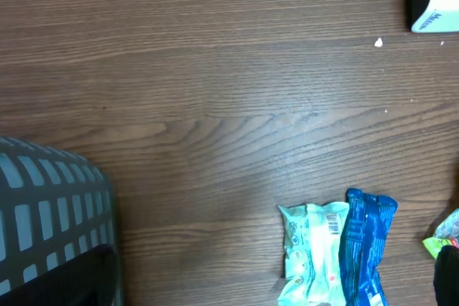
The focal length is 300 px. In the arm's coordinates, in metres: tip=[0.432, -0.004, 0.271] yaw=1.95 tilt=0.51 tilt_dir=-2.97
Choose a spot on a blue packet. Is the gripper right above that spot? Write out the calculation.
Blue packet: at (373, 209)
Going straight down, the gripper lands at: (244, 190)
Gap right in the image ≈ 0.152 m
Gap up in the image ≈ -0.020 m
Image right, in the arm's axes = (cos(yaw), sin(yaw)) = (cos(1.95), sin(1.95)) = (-0.370, 0.929)
Image up, in the arm's axes = (-sin(yaw), cos(yaw)) = (-0.929, -0.370)
Move = gap right * image right + gap up * image up = 0.152 * (-0.370, 0.929) + (-0.020) * (-0.929, -0.370) = (-0.038, 0.149) m
Goal = tip + move = (0.432, -0.004) + (-0.038, 0.149) = (0.394, 0.145) m
Distance to move = sqrt((-0.038)^2 + 0.149^2) = 0.154 m
Lined up (within 0.02 m)? 0.154 >= 0.02, so no
